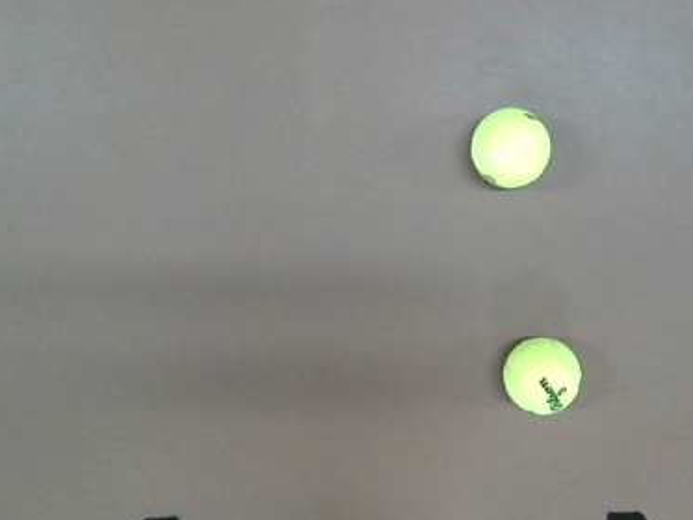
**Question:** How wide is the tennis ball seen at (x=509, y=140) where the fingers would close on it? Roughly is fine.
**Answer:** Roughly 0.07 metres.

**Question:** Estimate the distance between the camera and the tennis ball seen at (x=509, y=140). Roughly is fine.
**Answer:** Roughly 0.58 metres.

